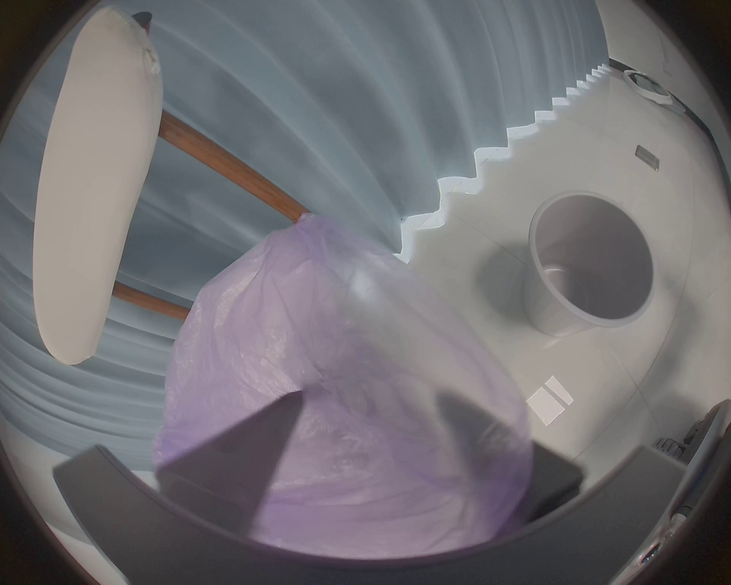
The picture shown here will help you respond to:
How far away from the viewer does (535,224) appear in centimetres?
24.2

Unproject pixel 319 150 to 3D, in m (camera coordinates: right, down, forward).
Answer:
(-0.088, -0.276, 0.324)

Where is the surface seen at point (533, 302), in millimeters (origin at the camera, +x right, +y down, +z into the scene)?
(327, 18, 310)

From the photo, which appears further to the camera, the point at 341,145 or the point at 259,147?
the point at 341,145

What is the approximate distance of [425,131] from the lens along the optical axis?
460mm

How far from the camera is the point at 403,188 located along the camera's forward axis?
0.529m

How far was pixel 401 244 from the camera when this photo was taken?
657 mm

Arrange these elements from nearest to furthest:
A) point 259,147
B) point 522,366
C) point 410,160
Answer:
point 259,147
point 522,366
point 410,160

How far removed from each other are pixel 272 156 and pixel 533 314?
637 mm

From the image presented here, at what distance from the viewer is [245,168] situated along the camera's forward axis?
196mm

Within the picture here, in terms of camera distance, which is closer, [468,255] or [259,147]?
[259,147]

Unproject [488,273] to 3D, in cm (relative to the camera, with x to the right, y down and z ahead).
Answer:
(33.8, -5.5, 48.3)

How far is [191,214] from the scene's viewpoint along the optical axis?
301mm

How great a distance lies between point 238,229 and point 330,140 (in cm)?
26.9

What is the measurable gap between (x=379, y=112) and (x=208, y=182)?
0.366 meters

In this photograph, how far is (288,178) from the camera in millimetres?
384

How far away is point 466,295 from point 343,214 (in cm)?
39.3

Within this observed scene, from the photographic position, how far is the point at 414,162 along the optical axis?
43.2 cm

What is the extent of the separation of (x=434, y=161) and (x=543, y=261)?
44.9 centimetres

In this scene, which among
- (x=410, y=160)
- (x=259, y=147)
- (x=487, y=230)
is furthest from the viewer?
(x=487, y=230)

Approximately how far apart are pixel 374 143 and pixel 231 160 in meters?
0.349

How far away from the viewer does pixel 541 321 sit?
0.320 metres

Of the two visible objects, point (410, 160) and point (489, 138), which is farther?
point (489, 138)
